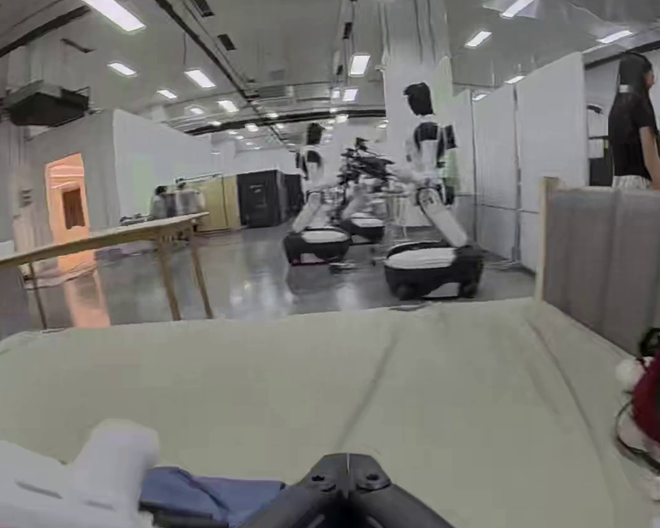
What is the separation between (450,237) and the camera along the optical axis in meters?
2.494

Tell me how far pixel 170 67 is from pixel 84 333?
350.59 inches

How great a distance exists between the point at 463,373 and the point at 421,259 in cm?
185.0

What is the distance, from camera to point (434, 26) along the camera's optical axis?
203.22 inches

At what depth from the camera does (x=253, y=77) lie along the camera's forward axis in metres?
8.664

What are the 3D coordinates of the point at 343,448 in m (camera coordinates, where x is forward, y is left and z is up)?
(0.452, -0.016, -0.255)

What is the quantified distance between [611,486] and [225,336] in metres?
0.899

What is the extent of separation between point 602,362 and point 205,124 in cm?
936.0

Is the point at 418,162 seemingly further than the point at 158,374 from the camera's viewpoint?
Yes

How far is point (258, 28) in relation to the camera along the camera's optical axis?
732.4 centimetres

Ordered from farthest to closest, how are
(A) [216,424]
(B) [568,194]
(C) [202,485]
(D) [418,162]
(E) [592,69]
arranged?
1. (E) [592,69]
2. (D) [418,162]
3. (B) [568,194]
4. (A) [216,424]
5. (C) [202,485]

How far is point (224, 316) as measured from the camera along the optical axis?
8.763 feet

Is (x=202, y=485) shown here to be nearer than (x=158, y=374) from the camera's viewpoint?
Yes

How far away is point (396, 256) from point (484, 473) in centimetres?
222.4

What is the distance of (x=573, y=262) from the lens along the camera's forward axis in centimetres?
80.3

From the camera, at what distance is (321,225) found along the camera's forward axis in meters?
4.321

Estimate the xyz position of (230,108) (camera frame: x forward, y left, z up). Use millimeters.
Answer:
(8174, 2459, 3847)

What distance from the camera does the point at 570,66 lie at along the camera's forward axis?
6.371ft

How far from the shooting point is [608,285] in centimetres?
65.2

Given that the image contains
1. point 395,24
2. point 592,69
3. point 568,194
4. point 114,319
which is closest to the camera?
point 568,194

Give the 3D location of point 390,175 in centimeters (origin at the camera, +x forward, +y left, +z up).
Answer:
(231.1, -39.4, 58.8)

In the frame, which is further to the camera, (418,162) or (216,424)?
(418,162)

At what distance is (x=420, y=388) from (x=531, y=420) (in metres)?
0.204
